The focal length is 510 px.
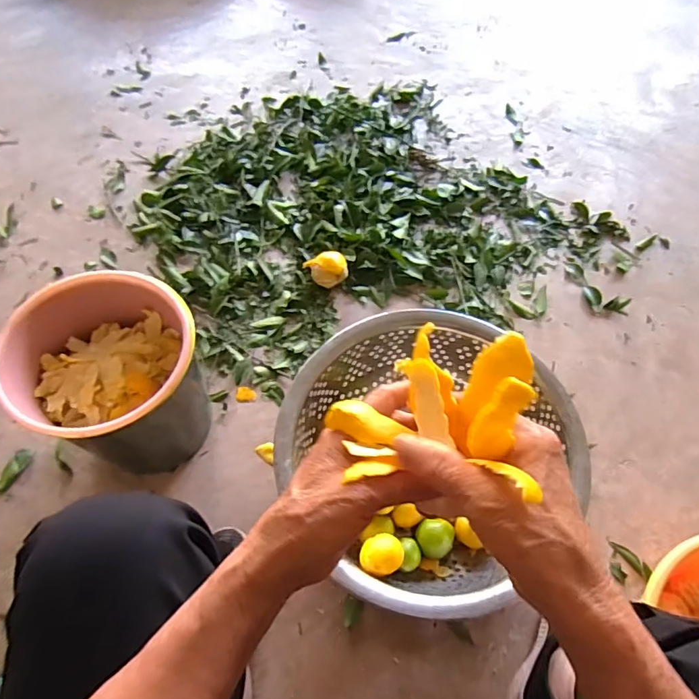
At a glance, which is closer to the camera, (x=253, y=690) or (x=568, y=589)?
(x=568, y=589)

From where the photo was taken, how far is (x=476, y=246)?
101.0 centimetres

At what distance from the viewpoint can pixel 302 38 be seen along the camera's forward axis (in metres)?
1.35

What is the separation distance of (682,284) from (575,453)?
0.56 metres

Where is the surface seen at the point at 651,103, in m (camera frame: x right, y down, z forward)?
(0.771, -0.627, 1.278)

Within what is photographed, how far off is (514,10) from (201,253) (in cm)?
119.8

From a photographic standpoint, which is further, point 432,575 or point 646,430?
point 646,430

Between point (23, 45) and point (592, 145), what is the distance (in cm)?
136.8

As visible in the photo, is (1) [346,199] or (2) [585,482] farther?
(1) [346,199]

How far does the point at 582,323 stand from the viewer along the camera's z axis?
0.94 meters

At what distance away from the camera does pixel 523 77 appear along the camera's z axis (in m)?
1.31

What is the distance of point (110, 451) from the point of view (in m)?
0.72

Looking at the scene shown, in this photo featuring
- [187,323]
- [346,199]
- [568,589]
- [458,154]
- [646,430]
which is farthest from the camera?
[458,154]

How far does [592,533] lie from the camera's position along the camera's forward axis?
0.76m

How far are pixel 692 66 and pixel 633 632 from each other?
1659mm

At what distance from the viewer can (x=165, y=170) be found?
1.09 m

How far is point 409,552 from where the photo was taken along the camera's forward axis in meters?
0.69

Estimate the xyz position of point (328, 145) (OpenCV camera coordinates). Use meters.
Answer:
(-0.045, -0.450, 1.139)

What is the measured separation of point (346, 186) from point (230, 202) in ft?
0.79

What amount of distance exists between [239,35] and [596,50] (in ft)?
3.13

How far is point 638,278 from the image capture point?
1001mm

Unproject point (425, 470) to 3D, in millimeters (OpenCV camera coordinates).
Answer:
(39, 62, 256)

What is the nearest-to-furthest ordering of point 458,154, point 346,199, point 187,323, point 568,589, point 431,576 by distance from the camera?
point 568,589, point 187,323, point 431,576, point 346,199, point 458,154
